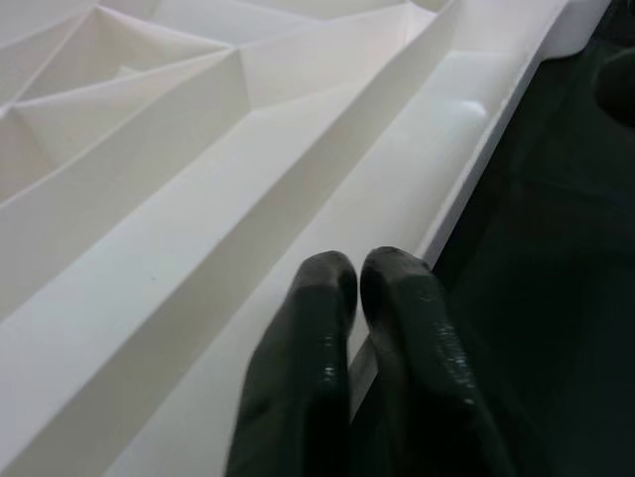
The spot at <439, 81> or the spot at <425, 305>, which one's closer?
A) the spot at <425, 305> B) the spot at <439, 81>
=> A) the spot at <425, 305>
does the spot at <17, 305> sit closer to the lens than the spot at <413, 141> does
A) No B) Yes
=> B) Yes
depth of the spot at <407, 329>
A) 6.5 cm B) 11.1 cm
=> A) 6.5 cm
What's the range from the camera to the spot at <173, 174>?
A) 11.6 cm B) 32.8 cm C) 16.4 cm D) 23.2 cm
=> C) 16.4 cm
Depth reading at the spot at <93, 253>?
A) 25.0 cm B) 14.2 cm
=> B) 14.2 cm
